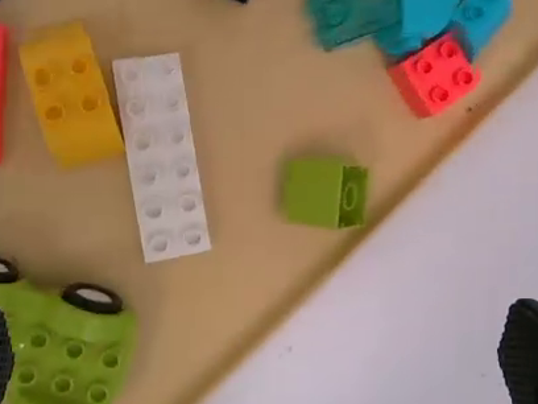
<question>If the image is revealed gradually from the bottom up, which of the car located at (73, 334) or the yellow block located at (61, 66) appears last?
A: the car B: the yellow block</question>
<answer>B</answer>
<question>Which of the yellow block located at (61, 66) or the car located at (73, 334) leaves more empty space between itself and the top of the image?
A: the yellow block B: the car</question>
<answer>B</answer>
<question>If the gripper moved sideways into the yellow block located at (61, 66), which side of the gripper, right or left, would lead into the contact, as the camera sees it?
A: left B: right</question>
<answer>A</answer>
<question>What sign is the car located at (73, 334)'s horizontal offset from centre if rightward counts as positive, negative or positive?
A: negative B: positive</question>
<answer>A</answer>
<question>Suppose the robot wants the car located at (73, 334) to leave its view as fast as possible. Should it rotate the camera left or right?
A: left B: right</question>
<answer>B</answer>
